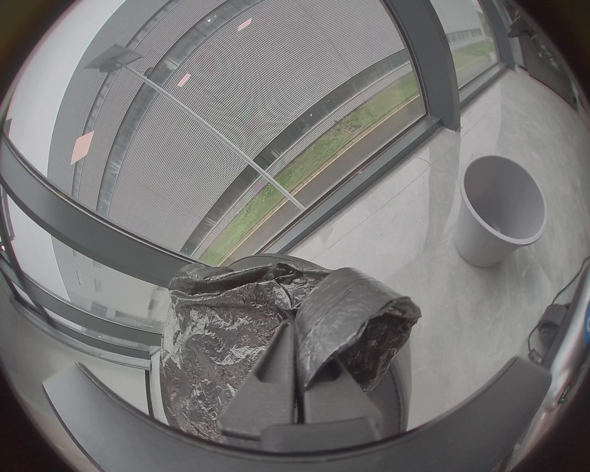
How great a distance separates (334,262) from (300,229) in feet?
0.72

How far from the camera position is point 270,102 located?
0.38m

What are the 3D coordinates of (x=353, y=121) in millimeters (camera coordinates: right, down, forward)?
(214, -426, 492)

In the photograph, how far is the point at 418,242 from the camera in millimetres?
452

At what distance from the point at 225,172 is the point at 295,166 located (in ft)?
0.86

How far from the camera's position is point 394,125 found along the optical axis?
537 mm

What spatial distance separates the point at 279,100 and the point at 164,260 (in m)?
0.77

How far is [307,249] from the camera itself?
73.3 cm

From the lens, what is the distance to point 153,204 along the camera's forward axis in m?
0.46

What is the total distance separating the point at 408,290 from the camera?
41.6 centimetres

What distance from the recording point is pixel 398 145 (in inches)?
22.95

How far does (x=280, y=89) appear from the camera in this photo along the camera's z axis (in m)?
0.36

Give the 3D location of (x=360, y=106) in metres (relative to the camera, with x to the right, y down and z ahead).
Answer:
(0.237, -0.472, 0.455)

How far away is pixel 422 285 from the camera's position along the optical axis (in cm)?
39.5

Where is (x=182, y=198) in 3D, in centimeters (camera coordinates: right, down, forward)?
(-41.8, -14.1, 50.6)

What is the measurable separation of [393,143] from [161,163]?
2.999ft

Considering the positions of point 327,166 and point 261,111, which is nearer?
point 261,111

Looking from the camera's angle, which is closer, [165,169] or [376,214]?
[165,169]

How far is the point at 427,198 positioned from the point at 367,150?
0.31 m

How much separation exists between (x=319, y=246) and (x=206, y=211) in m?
0.50

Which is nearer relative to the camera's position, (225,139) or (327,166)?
(225,139)
